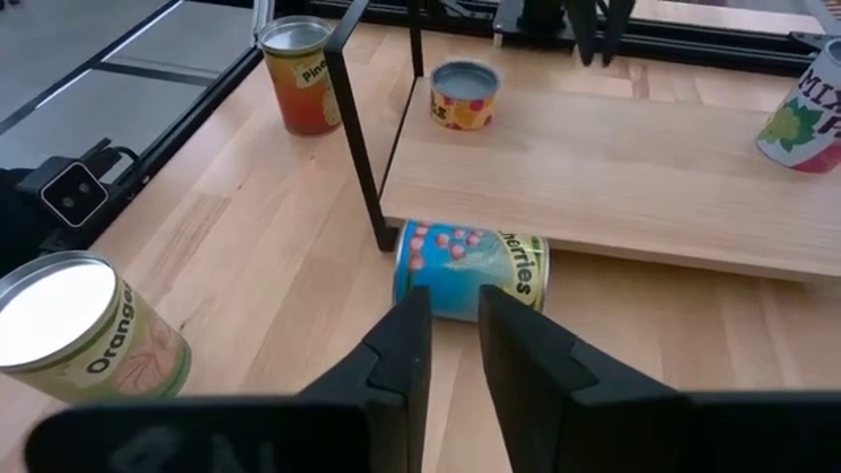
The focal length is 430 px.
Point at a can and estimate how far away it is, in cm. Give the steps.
Pixel: (454, 258)
Edges: (395, 264), (545, 284)
Size in pixels = sqrt((545 - 395)^2 + (284 - 264)^2) = 151 px
Physical size ≈ 9.7 cm
Distance from the camera = focal length * physical size / size in pixels = 430 * 9.7 / 151 = 27.6 cm
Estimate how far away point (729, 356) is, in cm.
30.6
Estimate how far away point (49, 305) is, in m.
0.225
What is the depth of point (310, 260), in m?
0.357
